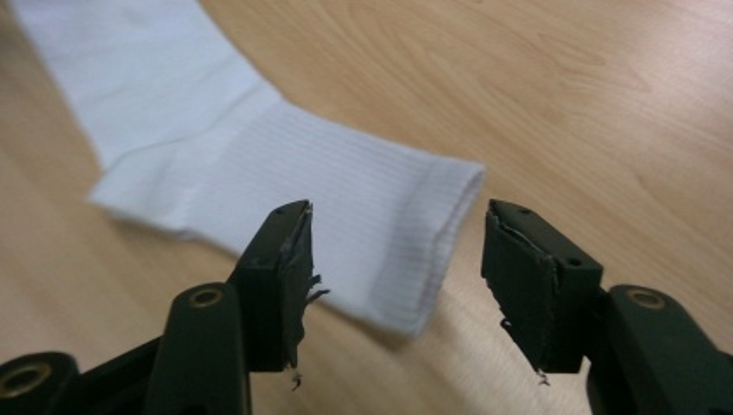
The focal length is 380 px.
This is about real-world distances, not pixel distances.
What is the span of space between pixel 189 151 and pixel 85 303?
0.075 metres

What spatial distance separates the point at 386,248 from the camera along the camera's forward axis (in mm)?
153

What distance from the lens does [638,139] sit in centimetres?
17.4

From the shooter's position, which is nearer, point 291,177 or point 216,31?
point 291,177

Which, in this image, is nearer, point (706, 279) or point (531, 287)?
point (531, 287)

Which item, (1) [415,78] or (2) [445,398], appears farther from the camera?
(1) [415,78]

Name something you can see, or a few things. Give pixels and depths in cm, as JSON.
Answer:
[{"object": "ribbed cuff", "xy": [388, 234], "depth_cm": 15.5}]

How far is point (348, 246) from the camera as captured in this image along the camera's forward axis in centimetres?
15.6

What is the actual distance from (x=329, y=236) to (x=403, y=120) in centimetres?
6.7

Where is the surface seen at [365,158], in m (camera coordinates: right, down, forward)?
(0.000, -0.022, 0.171)

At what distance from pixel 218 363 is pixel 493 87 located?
179 mm

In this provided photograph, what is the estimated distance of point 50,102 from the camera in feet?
0.623

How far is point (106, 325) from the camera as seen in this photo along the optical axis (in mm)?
145

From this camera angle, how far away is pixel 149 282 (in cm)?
15.2

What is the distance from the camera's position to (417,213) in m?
0.149

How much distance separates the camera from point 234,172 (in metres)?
0.170

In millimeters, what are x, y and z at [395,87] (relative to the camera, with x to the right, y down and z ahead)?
(15, -60, 189)

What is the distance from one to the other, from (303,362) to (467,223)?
85mm
